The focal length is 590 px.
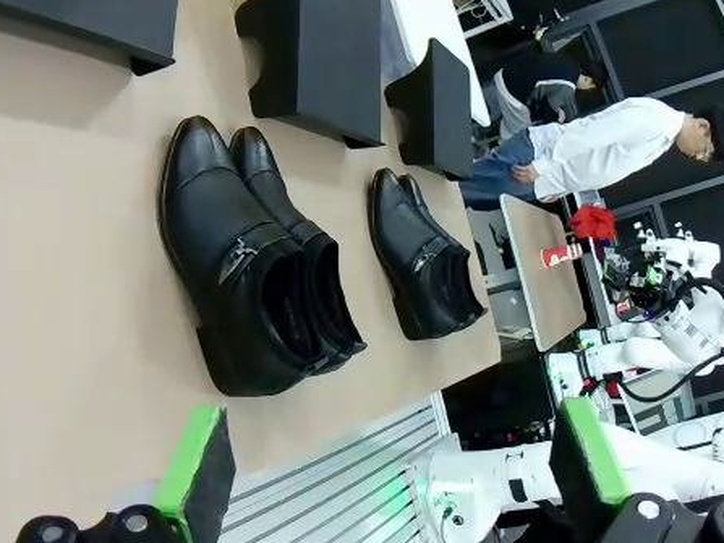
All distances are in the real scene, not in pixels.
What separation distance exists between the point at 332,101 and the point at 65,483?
21.19 inches

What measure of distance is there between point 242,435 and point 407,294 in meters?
0.386

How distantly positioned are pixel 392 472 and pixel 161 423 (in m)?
0.626

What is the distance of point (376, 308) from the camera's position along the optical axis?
2.694ft

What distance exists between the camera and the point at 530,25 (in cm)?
452.9

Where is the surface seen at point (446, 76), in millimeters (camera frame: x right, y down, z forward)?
(158, -370, 1072)

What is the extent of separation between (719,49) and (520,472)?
421.9 centimetres

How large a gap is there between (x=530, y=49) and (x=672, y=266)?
12.607 ft

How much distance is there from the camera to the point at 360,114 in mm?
777

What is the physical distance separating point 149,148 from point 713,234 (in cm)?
439.4

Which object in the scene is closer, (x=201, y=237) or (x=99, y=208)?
(x=99, y=208)

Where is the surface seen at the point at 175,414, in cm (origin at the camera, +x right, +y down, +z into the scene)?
(-15.7, 12.0, 46.9)

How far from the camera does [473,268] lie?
47.64 inches

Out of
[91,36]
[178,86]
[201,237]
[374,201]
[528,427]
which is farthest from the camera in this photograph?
[528,427]

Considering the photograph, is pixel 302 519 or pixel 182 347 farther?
pixel 302 519

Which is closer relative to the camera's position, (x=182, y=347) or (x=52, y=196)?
(x=52, y=196)

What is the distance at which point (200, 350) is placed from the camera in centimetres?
51.5

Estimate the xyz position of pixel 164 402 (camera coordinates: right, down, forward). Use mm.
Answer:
(-164, 109, 462)

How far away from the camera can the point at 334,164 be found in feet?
2.709

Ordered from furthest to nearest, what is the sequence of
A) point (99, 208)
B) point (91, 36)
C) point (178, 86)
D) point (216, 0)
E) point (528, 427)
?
point (528, 427)
point (216, 0)
point (178, 86)
point (99, 208)
point (91, 36)

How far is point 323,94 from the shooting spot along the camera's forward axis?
0.700 metres

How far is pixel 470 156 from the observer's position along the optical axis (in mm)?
1179

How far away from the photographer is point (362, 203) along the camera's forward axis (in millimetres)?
866
